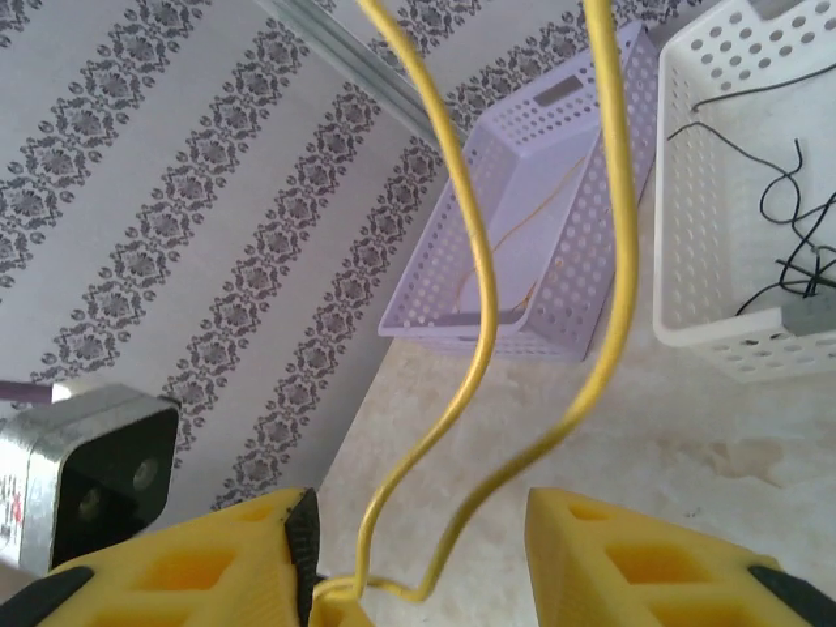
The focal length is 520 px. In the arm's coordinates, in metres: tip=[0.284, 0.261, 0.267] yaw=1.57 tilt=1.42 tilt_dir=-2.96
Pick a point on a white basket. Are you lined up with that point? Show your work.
White basket: at (719, 251)
Spot straight below the gripper: below the image
Error right in the image ≈ 0.057 m
Error up in the image ≈ 0.258 m
Image right, in the arm's axes = (cos(yaw), sin(yaw)) = (cos(1.57), sin(1.57)) = (0.001, 1.000)
Image up, in the arm's axes = (-sin(yaw), cos(yaw)) = (-1.000, 0.001)
Move = error right × image right + error up × image up = 0.057 × (0.001, 1.000) + 0.258 × (-1.000, 0.001) = (-0.258, 0.057) m
Target = tip + move = (0.284, 0.261) + (-0.258, 0.057) = (0.026, 0.318) m
Length of the move = √((-0.258)² + 0.057²) = 0.264 m
Lined up (within 0.02 m)? 0.264 ≥ 0.02, so no
